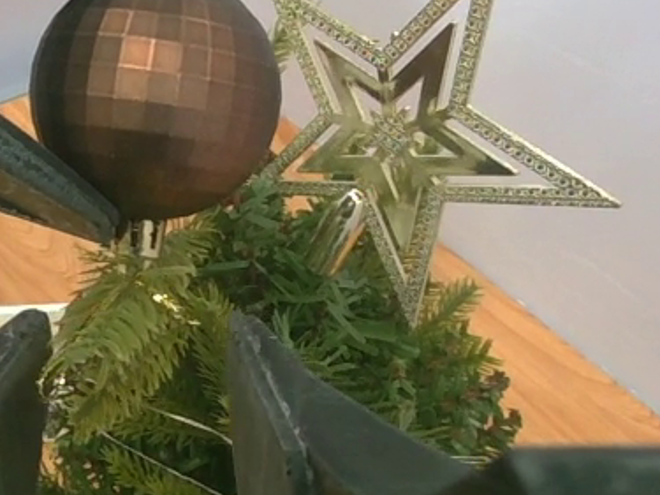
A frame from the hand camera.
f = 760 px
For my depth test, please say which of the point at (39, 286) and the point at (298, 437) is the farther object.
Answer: The point at (39, 286)
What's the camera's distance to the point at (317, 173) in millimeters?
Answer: 205 mm
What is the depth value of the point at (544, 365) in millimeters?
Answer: 696 mm
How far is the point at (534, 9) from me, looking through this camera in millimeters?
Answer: 601 mm
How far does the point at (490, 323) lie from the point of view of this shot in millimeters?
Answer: 720 mm
